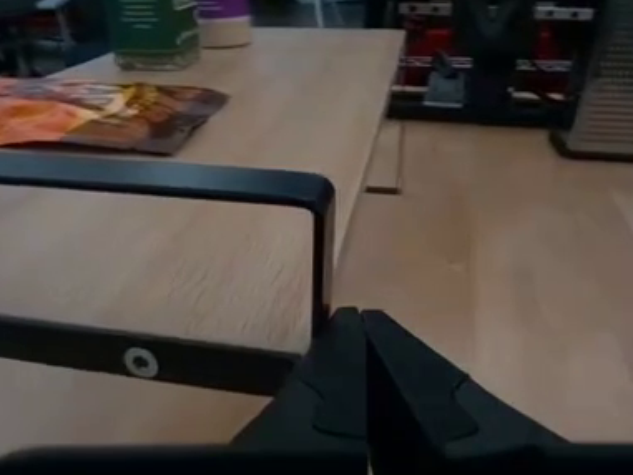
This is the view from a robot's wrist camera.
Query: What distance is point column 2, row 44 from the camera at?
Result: Estimated at 343.9 cm.
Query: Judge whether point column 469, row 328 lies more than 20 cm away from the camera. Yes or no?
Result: Yes
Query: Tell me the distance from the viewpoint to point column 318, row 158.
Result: That's 20.7 cm.
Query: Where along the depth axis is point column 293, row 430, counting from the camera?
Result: Approximately 6.0 cm.
